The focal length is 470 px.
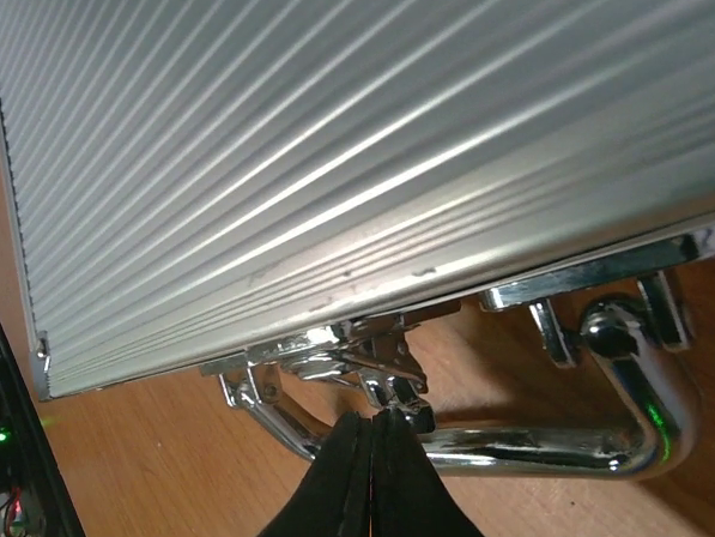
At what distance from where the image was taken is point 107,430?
0.926 feet

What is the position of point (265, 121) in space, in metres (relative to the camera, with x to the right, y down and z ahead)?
(-0.014, -0.022, 0.069)

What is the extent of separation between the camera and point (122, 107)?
97mm

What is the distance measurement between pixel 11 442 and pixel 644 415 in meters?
0.51

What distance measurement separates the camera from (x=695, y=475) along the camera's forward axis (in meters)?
0.08

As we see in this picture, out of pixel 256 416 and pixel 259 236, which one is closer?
pixel 259 236

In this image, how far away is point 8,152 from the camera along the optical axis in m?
0.14

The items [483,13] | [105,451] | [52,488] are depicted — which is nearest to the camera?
[483,13]

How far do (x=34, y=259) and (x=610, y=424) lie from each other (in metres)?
0.15

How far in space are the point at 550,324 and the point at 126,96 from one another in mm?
92

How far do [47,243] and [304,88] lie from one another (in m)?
0.10

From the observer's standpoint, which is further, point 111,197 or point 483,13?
point 111,197

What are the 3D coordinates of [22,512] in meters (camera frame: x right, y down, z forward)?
(-0.297, 0.216, 0.417)

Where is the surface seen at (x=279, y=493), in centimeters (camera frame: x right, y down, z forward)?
(-2.8, 8.0, 16.6)

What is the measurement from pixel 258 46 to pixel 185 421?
0.611 feet

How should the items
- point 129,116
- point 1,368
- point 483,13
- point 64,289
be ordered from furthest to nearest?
point 1,368 → point 64,289 → point 129,116 → point 483,13

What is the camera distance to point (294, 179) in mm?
65

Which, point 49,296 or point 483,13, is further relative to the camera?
point 49,296

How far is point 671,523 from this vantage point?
0.08 m

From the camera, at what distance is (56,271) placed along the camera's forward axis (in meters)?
0.12

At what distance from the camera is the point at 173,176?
0.09 m

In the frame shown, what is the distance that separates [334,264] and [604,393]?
6.4 cm

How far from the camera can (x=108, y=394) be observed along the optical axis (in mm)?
276
